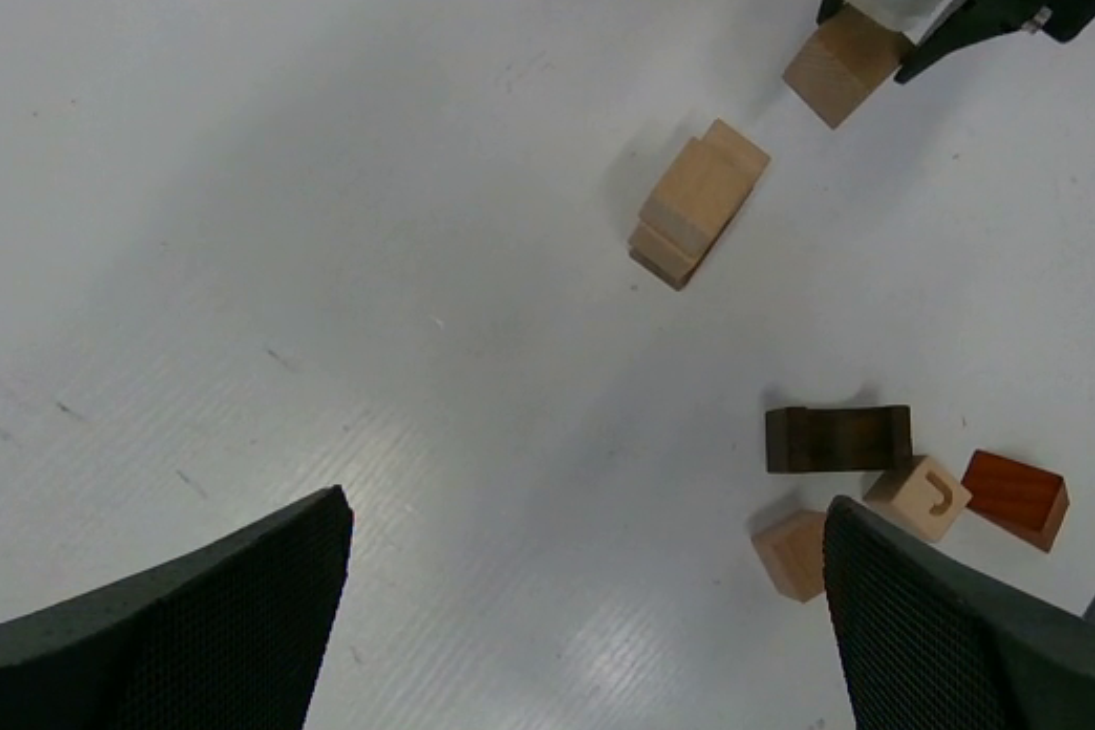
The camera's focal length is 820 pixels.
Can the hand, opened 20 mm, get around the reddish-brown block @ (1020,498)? Nope
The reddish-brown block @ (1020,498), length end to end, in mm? 50 mm
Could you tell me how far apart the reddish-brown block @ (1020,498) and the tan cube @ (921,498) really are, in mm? 58 mm
